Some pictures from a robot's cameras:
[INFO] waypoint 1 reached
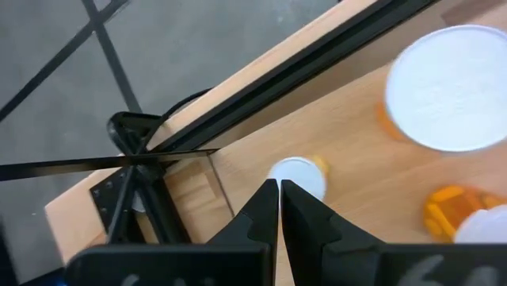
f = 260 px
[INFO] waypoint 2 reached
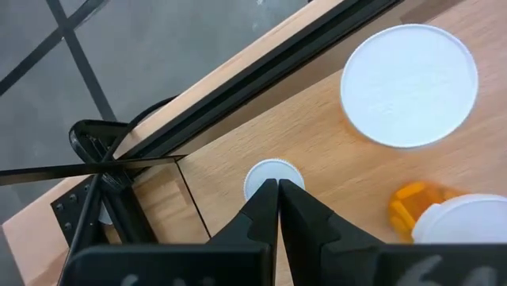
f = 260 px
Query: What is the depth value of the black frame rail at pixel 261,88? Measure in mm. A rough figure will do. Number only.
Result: 206
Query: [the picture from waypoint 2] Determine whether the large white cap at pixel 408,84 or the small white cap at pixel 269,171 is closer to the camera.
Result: large white cap
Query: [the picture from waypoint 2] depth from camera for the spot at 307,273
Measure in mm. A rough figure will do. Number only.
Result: 69
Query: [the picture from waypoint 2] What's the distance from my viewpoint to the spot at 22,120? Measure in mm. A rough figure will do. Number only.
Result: 1463
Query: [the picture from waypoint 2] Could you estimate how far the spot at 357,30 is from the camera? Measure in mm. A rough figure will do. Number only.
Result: 195
